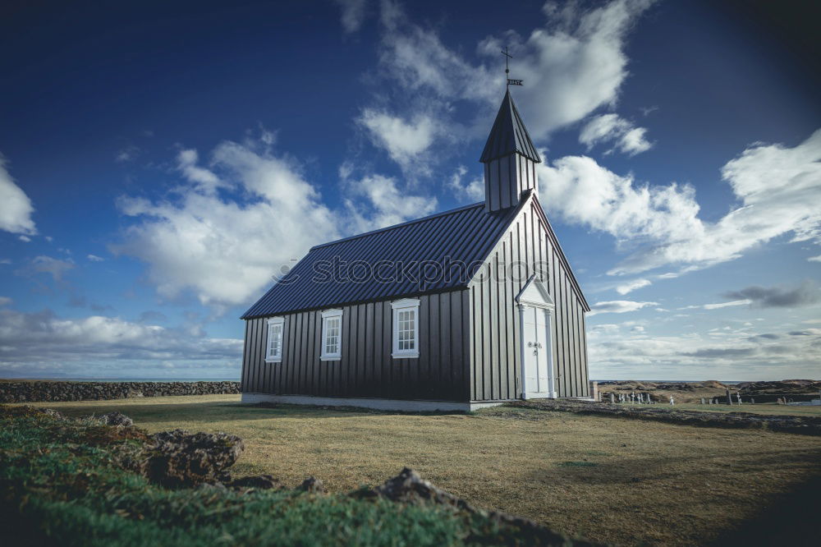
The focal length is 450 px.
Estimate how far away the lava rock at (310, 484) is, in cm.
366.8
